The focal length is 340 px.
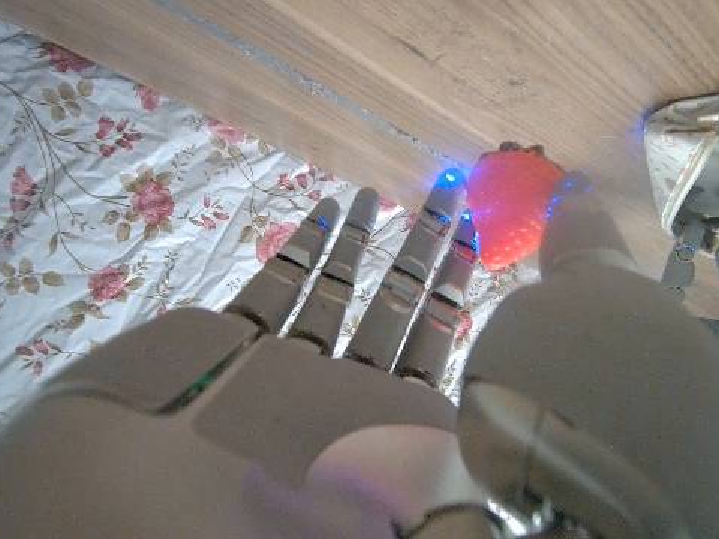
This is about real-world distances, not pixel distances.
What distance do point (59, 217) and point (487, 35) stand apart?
0.578 m

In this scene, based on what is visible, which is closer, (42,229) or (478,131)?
(478,131)

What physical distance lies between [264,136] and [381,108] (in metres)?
0.275

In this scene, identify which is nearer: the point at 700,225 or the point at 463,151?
the point at 700,225

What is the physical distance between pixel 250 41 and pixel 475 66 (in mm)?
194

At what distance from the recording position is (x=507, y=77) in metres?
0.226

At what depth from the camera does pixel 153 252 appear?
539 mm

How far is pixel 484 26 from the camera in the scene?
196 millimetres

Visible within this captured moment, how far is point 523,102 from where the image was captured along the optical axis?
0.244 metres

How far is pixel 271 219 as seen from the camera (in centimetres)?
58.2

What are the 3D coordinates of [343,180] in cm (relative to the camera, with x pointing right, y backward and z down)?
(-2.5, -61.2, -14.7)

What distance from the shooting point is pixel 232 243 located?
568 mm

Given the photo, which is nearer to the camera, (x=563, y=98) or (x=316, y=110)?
(x=563, y=98)

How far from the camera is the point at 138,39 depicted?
0.381 metres

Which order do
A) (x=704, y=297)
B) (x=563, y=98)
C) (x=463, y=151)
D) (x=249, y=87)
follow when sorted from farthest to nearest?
(x=704, y=297)
(x=249, y=87)
(x=463, y=151)
(x=563, y=98)

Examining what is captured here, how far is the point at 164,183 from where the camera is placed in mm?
540

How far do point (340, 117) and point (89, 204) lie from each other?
39.0cm

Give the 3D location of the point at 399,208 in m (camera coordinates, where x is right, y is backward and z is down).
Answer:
(0.079, -0.649, -0.108)

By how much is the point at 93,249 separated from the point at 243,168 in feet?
0.767

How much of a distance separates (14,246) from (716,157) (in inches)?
29.09

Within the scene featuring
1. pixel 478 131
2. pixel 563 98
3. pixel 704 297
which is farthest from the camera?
pixel 704 297

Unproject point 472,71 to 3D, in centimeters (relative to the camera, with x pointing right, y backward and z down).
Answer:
(8.0, -23.4, -12.9)

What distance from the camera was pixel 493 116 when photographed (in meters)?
0.272
